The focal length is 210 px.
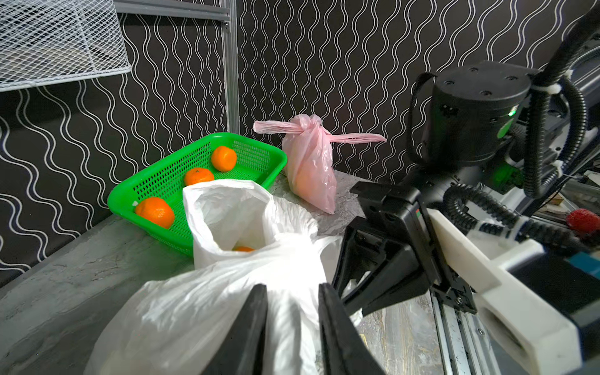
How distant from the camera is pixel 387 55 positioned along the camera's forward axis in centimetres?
59.2

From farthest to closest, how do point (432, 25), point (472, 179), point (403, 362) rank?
1. point (432, 25)
2. point (403, 362)
3. point (472, 179)

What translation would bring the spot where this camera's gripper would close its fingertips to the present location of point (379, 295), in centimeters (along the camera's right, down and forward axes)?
(6.2, 3.2, 6.1)

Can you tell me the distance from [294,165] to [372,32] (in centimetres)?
40.6

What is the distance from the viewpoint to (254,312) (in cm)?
7.6

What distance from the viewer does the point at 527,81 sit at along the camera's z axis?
14.9 cm

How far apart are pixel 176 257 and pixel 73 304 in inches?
6.03

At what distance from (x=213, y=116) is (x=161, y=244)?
0.493m

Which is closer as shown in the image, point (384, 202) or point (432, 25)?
point (384, 202)

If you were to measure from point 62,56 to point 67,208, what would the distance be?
31.6cm

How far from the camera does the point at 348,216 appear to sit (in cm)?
59.2

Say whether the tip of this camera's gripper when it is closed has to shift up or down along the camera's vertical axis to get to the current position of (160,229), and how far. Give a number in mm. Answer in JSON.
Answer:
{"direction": "down", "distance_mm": 35}

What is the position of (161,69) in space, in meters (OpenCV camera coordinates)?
(-0.353, -0.266, 0.553)

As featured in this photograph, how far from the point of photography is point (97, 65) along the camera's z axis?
307 millimetres

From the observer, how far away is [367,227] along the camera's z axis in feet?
0.630

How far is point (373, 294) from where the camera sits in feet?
0.513

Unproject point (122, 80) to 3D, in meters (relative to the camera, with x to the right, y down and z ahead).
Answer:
(-0.392, -0.205, 0.475)

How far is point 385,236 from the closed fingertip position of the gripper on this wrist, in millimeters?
106

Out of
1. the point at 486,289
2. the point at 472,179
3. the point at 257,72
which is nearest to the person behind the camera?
the point at 486,289

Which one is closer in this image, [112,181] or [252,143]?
[112,181]

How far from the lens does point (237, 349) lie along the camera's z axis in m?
0.061

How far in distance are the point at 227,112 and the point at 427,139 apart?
0.815 meters

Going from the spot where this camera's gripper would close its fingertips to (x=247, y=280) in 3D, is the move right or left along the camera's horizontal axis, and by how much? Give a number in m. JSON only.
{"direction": "left", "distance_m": 0.024}

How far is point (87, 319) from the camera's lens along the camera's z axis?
0.330m

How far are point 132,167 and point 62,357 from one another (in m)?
0.376

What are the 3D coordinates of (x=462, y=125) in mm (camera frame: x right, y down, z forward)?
(128, -37, 161)
